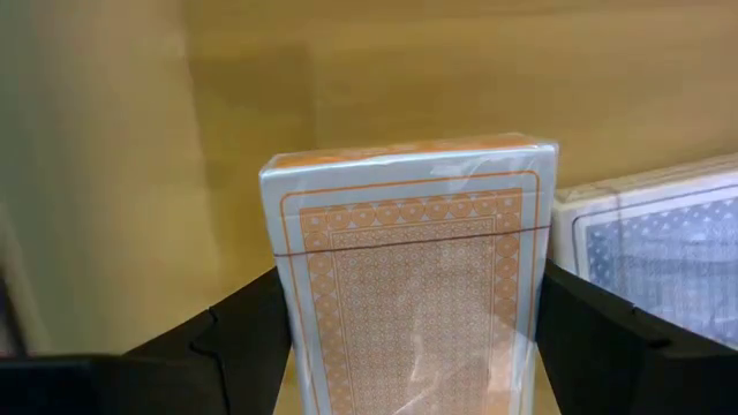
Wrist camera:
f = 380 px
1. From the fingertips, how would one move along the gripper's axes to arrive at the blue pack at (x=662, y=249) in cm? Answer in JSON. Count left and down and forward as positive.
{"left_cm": -8.0, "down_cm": -0.5, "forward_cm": 0.7}
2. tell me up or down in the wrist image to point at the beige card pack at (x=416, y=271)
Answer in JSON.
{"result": "up"}
